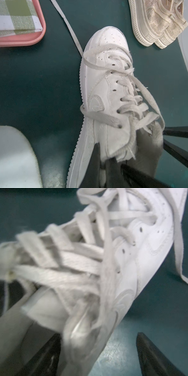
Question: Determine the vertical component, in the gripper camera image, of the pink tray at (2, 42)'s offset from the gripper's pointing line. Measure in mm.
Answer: up by 81

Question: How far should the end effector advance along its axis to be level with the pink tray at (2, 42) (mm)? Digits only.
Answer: 75

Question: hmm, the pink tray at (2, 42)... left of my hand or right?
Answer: left

